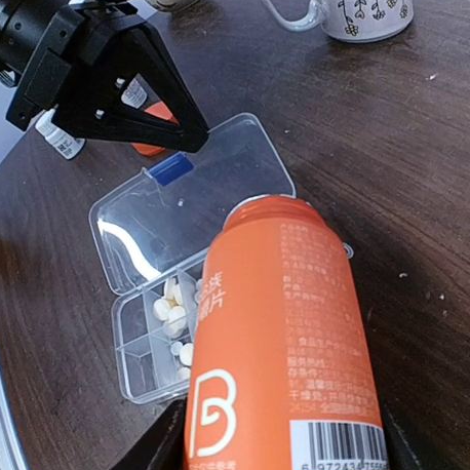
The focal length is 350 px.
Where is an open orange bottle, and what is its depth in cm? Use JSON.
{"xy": [283, 337], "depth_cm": 7.6}
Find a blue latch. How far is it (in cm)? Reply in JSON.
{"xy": [169, 167], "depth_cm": 20.7}
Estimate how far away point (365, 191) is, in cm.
18.8
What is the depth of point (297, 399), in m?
0.065
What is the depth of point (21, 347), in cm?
23.0
